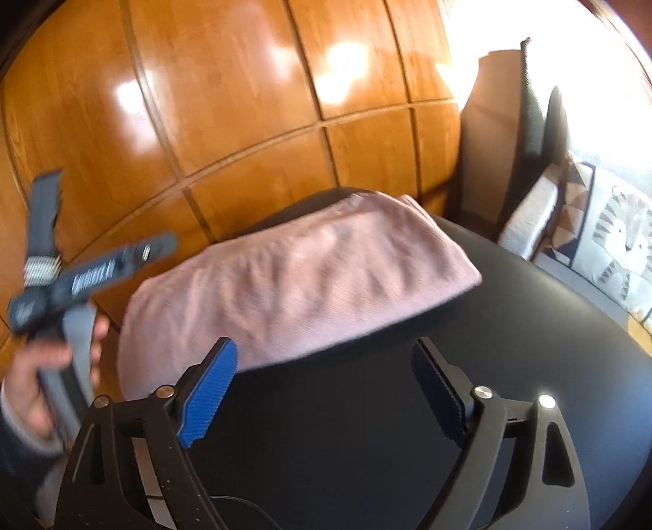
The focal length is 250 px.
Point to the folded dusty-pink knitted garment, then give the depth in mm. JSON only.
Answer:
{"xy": [294, 281], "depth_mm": 278}

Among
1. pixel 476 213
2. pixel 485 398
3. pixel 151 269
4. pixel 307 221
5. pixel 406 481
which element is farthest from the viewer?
pixel 476 213

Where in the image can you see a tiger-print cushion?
(620,245)

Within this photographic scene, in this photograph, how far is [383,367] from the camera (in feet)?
0.855

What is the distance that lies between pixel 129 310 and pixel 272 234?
11.19 inches

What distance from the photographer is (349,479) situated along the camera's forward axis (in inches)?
6.88

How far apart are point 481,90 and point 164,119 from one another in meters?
1.177

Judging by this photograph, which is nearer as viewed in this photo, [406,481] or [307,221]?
[406,481]

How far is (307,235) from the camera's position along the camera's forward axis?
350mm

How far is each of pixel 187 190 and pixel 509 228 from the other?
70.7 centimetres

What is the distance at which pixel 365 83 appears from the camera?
59.8 cm

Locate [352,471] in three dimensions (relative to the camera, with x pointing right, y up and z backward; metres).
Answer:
(0.029, -0.186, -0.181)

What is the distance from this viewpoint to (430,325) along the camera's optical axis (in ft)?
0.930

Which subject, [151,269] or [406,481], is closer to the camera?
[406,481]

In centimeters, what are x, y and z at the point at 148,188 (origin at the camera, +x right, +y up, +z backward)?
(-39.3, 19.3, -44.9)

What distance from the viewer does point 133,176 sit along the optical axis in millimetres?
414

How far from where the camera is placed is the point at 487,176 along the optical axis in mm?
902

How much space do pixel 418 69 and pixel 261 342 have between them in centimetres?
101.7

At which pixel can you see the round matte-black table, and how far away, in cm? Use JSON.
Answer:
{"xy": [509, 326], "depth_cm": 24.3}

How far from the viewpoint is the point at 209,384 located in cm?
8.2
